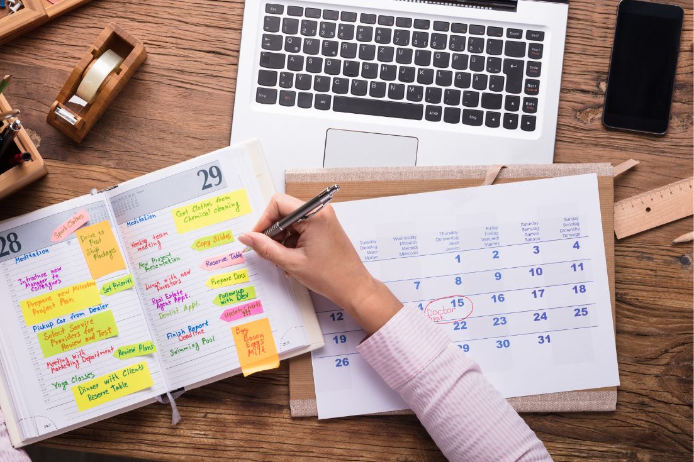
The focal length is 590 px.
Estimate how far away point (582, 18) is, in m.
0.630
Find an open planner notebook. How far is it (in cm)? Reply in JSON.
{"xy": [133, 295], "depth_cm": 58.5}
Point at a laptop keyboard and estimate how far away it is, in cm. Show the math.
Pixel: (400, 68)
Endpoints: (261, 52), (539, 80)
Size in pixels = √((539 - 261)² + (80 - 52)²) = 279 px
Physical size ≈ 29.3 cm
Depth = focal length · physical size / size in pixels = 590 · 29.3 / 279 = 62.0 cm
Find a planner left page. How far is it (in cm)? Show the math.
Pixel: (63, 318)
Endpoints: (34, 213), (92, 421)
Size in pixels = √((92 - 34)² + (421 - 213)²) = 216 px
Physical size ≈ 21.4 cm
Depth = focal length · physical size / size in pixels = 590 · 21.4 / 216 = 58.5 cm
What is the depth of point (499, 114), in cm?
61.1
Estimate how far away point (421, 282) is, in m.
0.599
